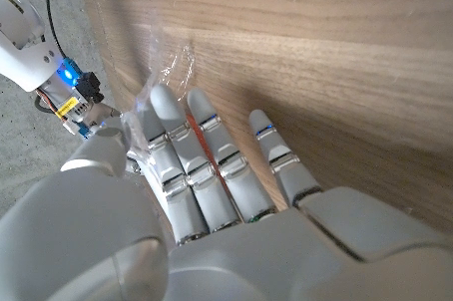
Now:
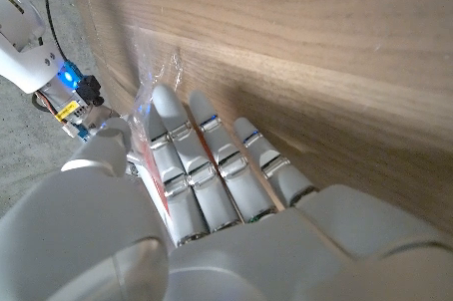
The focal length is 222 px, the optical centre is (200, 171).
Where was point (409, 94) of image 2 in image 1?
[446, 58]
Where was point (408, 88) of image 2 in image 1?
[445, 51]
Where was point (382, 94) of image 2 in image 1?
[415, 61]
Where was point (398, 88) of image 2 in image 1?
[434, 53]
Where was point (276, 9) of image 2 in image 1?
out of view
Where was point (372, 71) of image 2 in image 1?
[404, 38]
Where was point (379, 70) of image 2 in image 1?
[412, 36]
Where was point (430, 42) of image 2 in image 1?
out of view
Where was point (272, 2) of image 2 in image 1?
out of view
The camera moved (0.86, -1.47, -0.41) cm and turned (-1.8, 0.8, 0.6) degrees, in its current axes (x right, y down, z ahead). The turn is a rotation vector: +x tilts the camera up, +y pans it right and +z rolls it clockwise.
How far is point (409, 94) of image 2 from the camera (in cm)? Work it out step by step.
In image 1: (446, 58)
Lens distortion: small, but non-square pixels can throw off triangulation
Depth by eye: about 8.7 cm
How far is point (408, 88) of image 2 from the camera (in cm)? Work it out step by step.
In image 1: (445, 51)
Lens distortion: small, but non-square pixels can throw off triangulation
Depth by eye: about 8.7 cm
